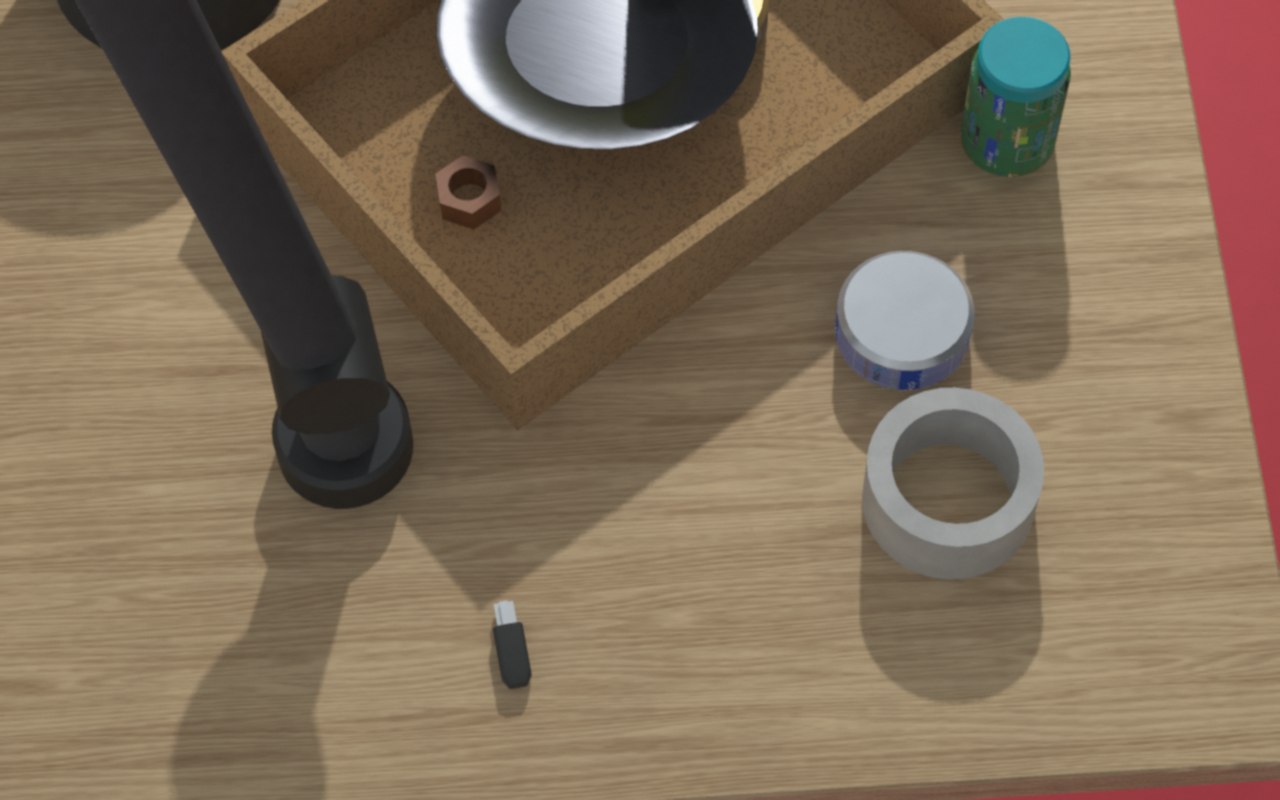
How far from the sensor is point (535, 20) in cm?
176.4

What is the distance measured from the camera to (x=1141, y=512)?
5.421ft

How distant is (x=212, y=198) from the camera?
135.7 centimetres

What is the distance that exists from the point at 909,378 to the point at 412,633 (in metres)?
0.342

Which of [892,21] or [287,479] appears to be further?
[892,21]

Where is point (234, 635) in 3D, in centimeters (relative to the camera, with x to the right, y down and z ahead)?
(-24.2, 14.1, 162.1)

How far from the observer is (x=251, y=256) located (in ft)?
4.626

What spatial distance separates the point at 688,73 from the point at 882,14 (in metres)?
0.164

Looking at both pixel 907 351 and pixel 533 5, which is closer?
pixel 907 351

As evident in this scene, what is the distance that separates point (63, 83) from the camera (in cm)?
180.5

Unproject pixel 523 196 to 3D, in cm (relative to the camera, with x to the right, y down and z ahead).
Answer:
(-7.5, -13.2, 175.7)

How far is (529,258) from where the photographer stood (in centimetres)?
173.6

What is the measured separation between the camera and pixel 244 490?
1666 millimetres

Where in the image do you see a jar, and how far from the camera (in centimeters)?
(1016, 96), 168.0 centimeters

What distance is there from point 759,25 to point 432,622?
1.497ft

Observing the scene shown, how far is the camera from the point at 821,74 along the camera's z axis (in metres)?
1.799

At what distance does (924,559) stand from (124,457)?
19.49 inches

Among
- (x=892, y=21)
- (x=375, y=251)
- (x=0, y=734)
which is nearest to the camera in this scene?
(x=0, y=734)
